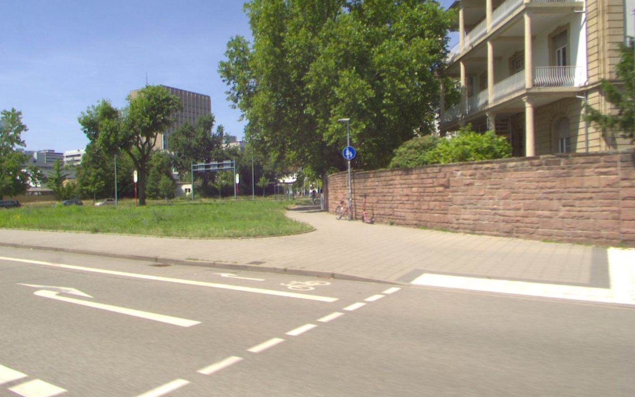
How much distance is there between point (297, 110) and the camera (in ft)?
96.2

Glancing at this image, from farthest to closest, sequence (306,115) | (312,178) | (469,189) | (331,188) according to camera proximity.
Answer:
(312,178), (306,115), (331,188), (469,189)

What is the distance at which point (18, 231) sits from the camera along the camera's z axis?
63.7ft

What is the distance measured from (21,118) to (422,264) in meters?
78.7

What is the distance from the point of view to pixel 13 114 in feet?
232

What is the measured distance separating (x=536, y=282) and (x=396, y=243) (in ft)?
17.2

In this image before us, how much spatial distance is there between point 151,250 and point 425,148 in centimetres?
1050

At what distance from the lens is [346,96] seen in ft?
82.5

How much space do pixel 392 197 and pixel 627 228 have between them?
8.49 metres

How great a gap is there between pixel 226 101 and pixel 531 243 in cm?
2544

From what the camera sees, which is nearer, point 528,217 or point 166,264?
point 166,264

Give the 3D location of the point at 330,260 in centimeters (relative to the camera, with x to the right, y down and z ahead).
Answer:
(30, 134, 1048)

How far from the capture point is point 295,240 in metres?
14.3

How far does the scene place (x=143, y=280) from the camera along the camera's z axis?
8780mm

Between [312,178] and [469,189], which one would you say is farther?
[312,178]

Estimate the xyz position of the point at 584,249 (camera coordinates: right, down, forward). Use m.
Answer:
(6.49, 1.19, 11.75)

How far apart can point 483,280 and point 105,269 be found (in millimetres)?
7943

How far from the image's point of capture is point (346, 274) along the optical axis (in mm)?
8939

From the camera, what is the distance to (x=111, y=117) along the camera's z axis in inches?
1631

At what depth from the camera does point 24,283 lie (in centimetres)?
835

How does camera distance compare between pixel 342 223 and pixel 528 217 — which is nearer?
pixel 528 217

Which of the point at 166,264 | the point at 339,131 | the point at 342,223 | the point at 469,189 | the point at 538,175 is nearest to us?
the point at 166,264

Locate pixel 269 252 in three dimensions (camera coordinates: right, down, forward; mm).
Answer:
(-1264, 1346, 11938)
